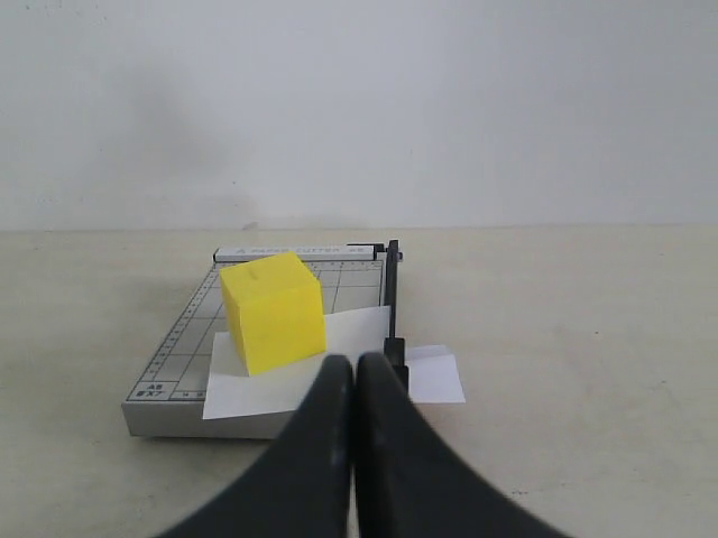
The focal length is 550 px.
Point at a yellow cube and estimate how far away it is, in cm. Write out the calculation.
Position in the image: (273, 291)
Endpoints: (261, 258), (288, 363)
Size in pixels = √((288 - 261)² + (363 - 258)²) = 108 px
Real size ≈ 8.3 cm
Distance from the camera = focal length × real size / size in pixels = 550 × 8.3 / 108 = 42.3 cm
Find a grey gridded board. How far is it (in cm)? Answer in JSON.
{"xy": [163, 404], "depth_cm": 38.2}
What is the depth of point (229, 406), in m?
0.371
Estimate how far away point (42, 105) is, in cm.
67.4
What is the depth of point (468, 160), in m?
0.652
